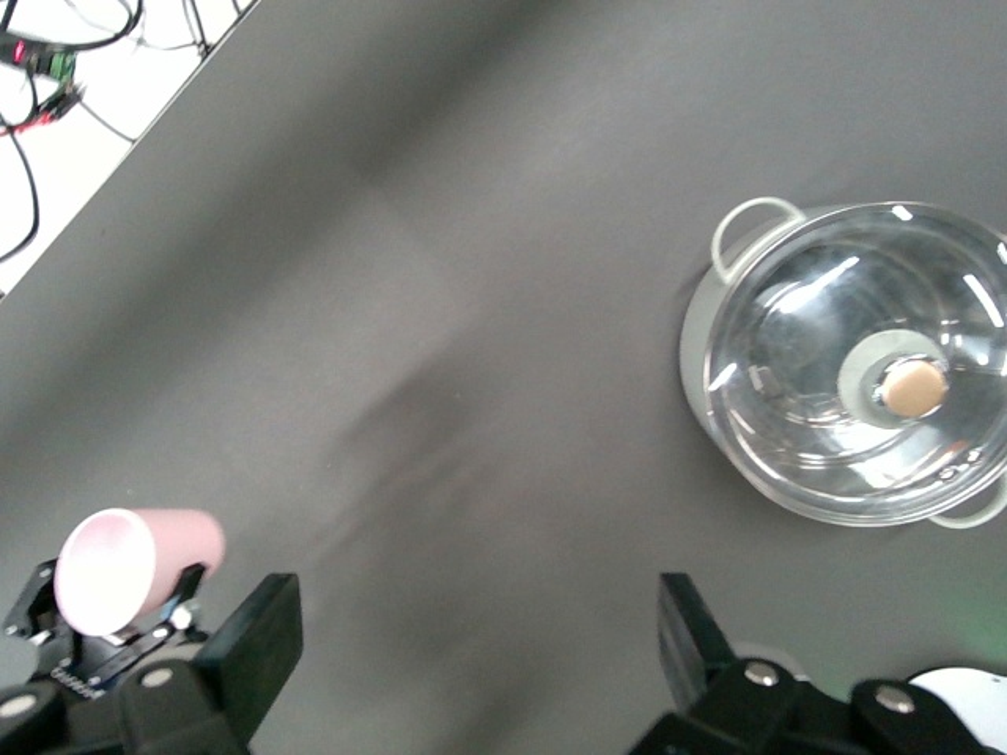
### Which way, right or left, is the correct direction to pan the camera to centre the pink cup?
Left

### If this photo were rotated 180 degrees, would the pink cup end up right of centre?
Yes

